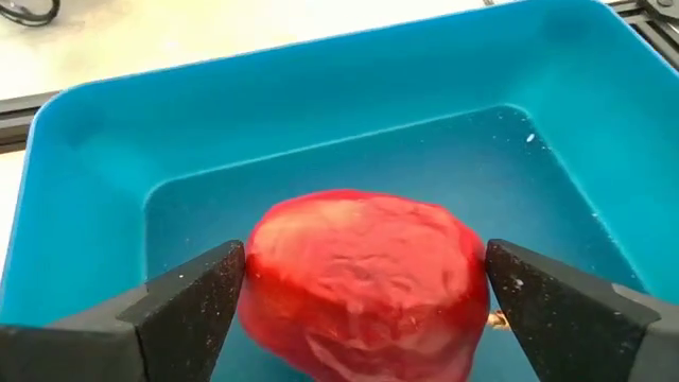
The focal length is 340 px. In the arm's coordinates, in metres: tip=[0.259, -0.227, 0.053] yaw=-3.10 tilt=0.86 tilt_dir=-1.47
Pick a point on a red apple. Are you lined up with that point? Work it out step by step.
Red apple: pixel (361, 277)
Where the gripper would land if it went straight down: (371, 250)
Offset right in the picture ≈ -0.003 m
Offset up in the picture ≈ -0.011 m
Picture right, in the arm's axes = (cos(yaw), sin(yaw)) = (cos(-3.10), sin(-3.10)) = (-0.999, -0.042)
Picture up, in the arm's axes = (-sin(yaw), cos(yaw)) = (0.042, -0.999)
Move = offset right × picture right + offset up × picture up = -0.003 × (-0.999, -0.042) + (-0.011) × (0.042, -0.999) = (0.003, 0.011) m
New position = tip + move = (0.259, -0.227) + (0.003, 0.011) = (0.262, -0.216) m
Length of the move = √(0.003² + 0.011²) = 0.011 m
Lined up (within 0.02 m)? 0.011 < 0.02, so yes
